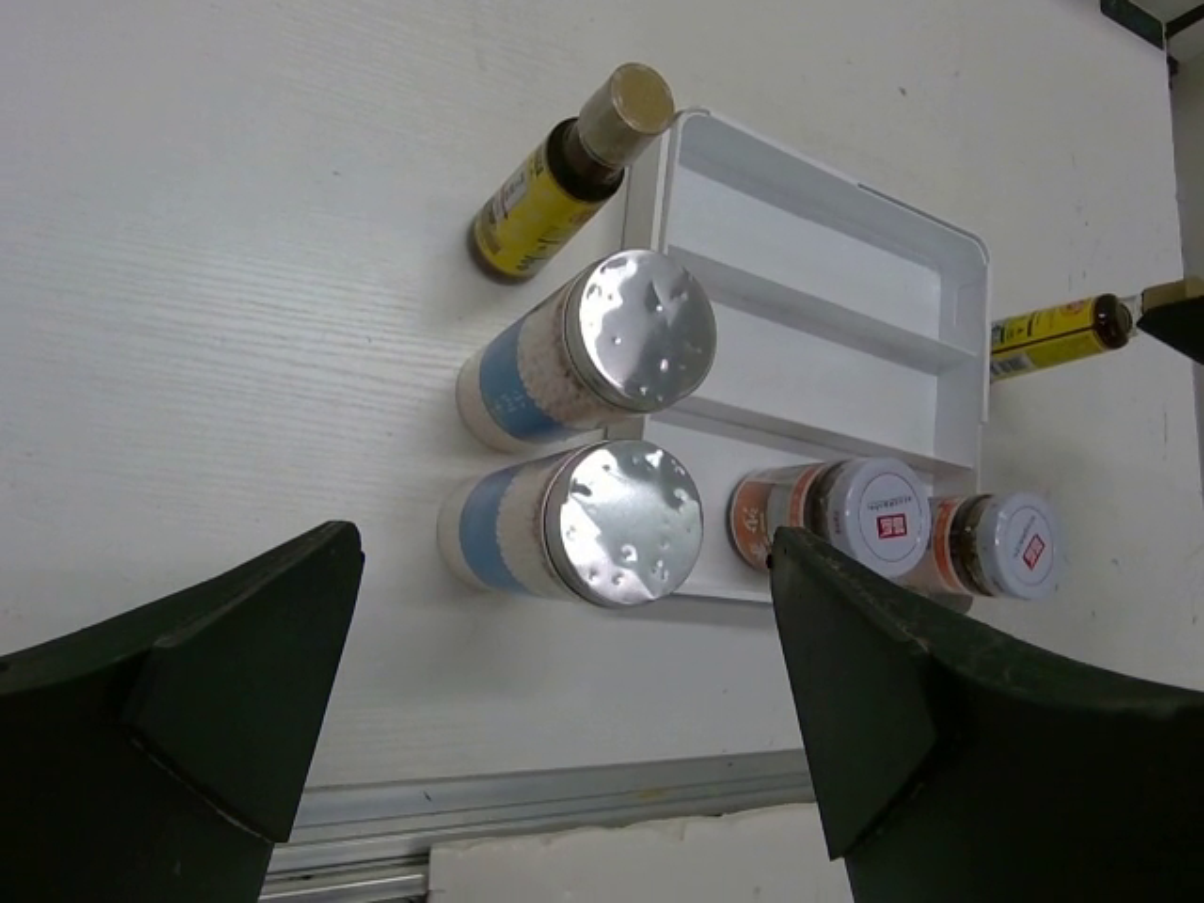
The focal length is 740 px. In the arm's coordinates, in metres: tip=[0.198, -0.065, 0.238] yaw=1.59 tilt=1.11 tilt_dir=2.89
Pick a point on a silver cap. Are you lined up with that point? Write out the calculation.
Silver cap: at (621, 508)
Going straight down, the gripper lands at: (355, 561)
Error right in the picture ≈ 0.059 m
Error up in the picture ≈ 0.016 m
Picture right, in the arm's axes = (cos(yaw), sin(yaw)) = (cos(1.59), sin(1.59)) = (-0.019, 1.000)
Picture up, in the arm's axes = (-sin(yaw), cos(yaw)) = (-1.000, -0.019)
Move = error right × picture right + error up × picture up = 0.059 × (-0.019, 1.000) + 0.016 × (-1.000, -0.019) = (-0.017, 0.059) m
Goal = tip + move = (0.198, -0.065) + (-0.017, 0.059) = (0.181, -0.006) m
Distance to move = √((-0.017)² + 0.059²) = 0.061 m
Lined up (within 0.02 m)? 0.061 ≥ 0.02, so no
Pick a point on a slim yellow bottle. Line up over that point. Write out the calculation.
Slim yellow bottle: at (570, 174)
Going straight down, the gripper lands at: (355, 561)
Error right in the picture ≈ 0.058 m
Error up in the picture ≈ 0.156 m
Picture right, in the arm's axes = (cos(yaw), sin(yaw)) = (cos(1.59), sin(1.59)) = (-0.019, 1.000)
Picture up, in the arm's axes = (-sin(yaw), cos(yaw)) = (-1.000, -0.019)
Move = error right × picture right + error up × picture up = 0.058 × (-0.019, 1.000) + 0.156 × (-1.000, -0.019) = (-0.157, 0.055) m
Goal = tip + move = (0.198, -0.065) + (-0.157, 0.055) = (0.041, -0.010) m
Distance to move = √((-0.157)² + 0.055²) = 0.166 m
Already lined up (within 0.02 m)? 0.166 ≥ 0.02, so no
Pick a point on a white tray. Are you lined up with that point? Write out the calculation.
White tray: at (851, 296)
Going straight down, the gripper lands at: (355, 561)
Error right in the picture ≈ 0.318 m
Error up in the picture ≈ 0.182 m
Picture right, in the arm's axes = (cos(yaw), sin(yaw)) = (cos(1.59), sin(1.59)) = (-0.019, 1.000)
Picture up, in the arm's axes = (-sin(yaw), cos(yaw)) = (-1.000, -0.019)
Move = error right × picture right + error up × picture up = 0.318 × (-0.019, 1.000) + 0.182 × (-1.000, -0.019) = (-0.188, 0.315) m
Goal = tip + move = (0.198, -0.065) + (-0.188, 0.315) = (0.010, 0.250) m
Distance to move = √((-0.188)² + 0.315²) = 0.367 m
Lined up (within 0.02 m)? 0.367 ≥ 0.02, so no
